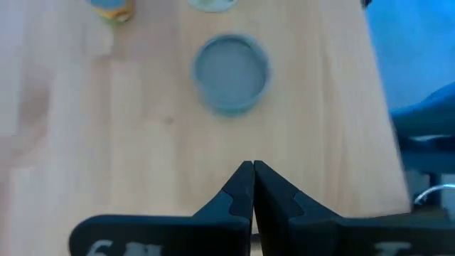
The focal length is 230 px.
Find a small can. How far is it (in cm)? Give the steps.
Location: (114, 10)
Opposite edges: (97, 12), (133, 12)
Span in the image = 133 − 97 = 36 px
Physical span ≈ 5.5 cm
Depth = focal length × physical span ÷ span in the image = 230 × 5.5 ÷ 36 = 35.1 cm
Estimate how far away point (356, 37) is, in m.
0.233
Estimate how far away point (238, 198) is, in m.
0.068
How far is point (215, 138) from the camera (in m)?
0.358
